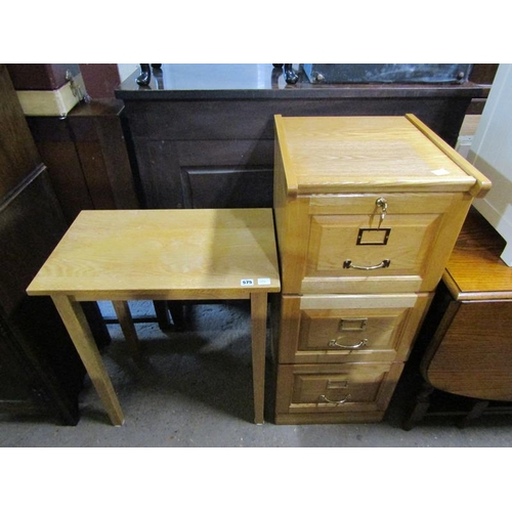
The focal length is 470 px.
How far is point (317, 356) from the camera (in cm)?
143.5
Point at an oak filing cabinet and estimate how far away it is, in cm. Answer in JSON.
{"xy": [359, 256], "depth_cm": 121.4}
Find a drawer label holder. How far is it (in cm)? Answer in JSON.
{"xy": [373, 237], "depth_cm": 117.4}
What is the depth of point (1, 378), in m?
1.52
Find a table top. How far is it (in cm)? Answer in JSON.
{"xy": [164, 256], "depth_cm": 136.3}
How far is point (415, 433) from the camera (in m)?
1.66
